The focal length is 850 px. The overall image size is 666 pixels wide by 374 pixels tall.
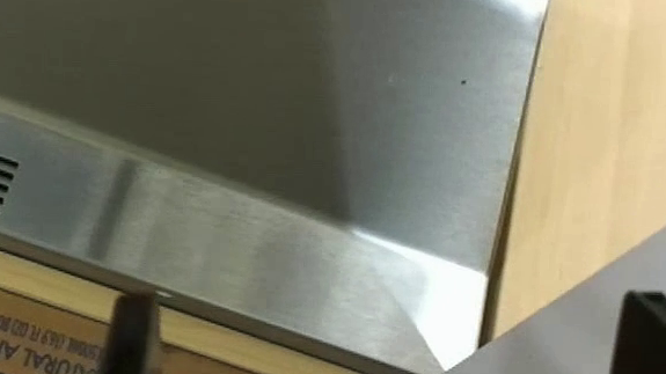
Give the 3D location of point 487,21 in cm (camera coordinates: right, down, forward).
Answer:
(6.1, -6.6, 35.9)

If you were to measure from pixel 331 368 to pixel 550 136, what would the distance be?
19.5 centimetres

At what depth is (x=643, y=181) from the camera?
528mm

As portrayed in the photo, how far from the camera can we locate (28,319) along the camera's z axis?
0.391 meters

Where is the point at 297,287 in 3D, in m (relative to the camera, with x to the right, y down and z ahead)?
(-0.018, 0.050, 0.417)

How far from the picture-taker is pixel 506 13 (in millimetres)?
355

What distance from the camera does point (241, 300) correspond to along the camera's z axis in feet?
1.327

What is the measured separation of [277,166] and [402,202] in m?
0.065

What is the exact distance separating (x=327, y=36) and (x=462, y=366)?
0.164 metres

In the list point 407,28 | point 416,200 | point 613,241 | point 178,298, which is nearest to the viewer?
point 407,28

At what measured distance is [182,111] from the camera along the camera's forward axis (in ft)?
1.298

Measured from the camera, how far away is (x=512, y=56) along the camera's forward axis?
1.212 ft

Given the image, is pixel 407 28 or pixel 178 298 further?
pixel 178 298

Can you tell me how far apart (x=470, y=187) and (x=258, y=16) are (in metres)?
0.135

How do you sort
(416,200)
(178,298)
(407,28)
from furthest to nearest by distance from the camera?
(416,200) > (178,298) > (407,28)

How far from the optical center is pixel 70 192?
39.3 centimetres

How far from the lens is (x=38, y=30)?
1.213ft

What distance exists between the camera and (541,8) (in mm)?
356

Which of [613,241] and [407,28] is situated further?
[613,241]

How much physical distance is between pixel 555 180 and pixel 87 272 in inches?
10.68

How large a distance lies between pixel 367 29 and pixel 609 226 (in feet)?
0.723

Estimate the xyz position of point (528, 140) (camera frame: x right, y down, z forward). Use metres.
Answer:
(0.111, -0.026, 0.509)

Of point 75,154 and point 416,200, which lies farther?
point 416,200
